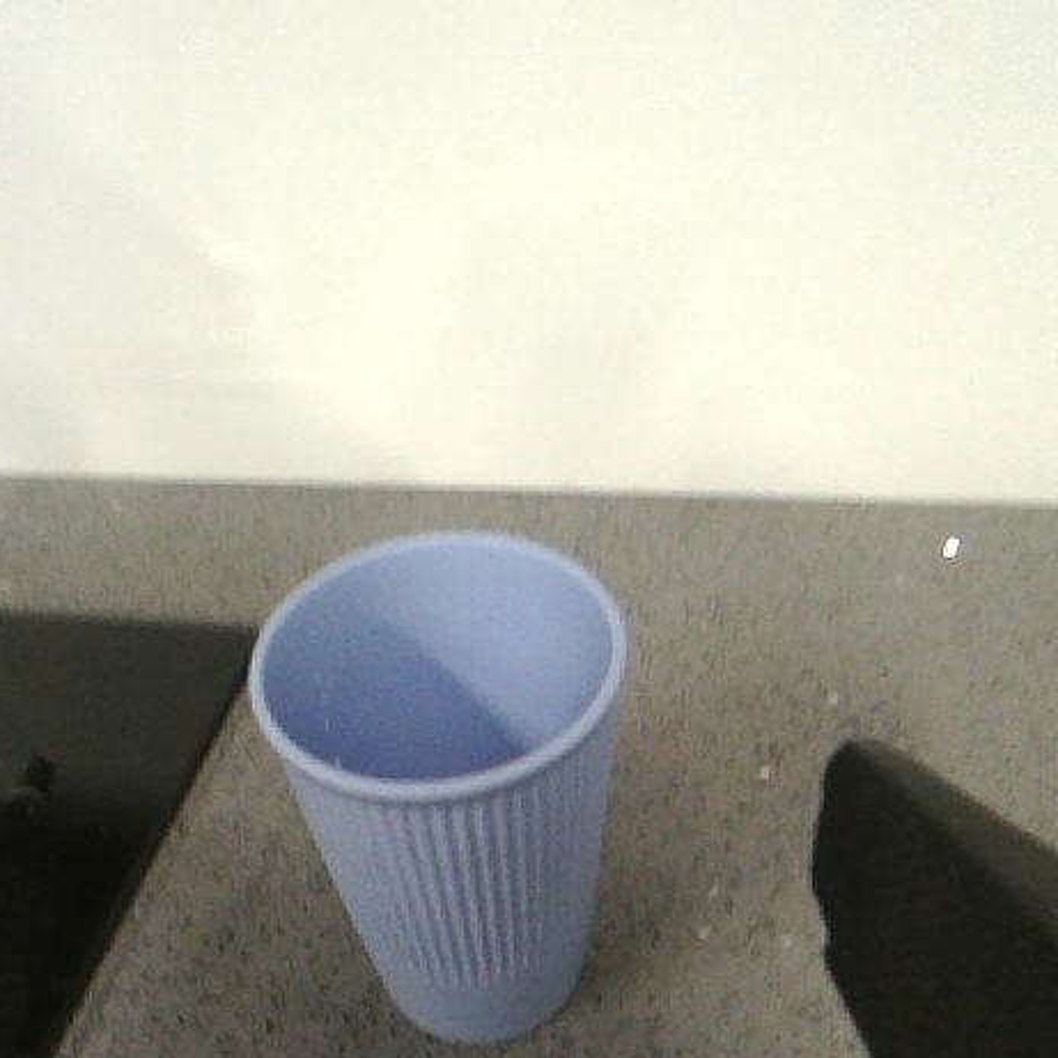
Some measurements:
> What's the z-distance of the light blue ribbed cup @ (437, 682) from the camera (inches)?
Approx. 11.6 in.
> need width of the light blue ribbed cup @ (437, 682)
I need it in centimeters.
Approx. 7.2 cm.
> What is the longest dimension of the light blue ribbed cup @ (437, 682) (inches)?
Approx. 4.6 in.
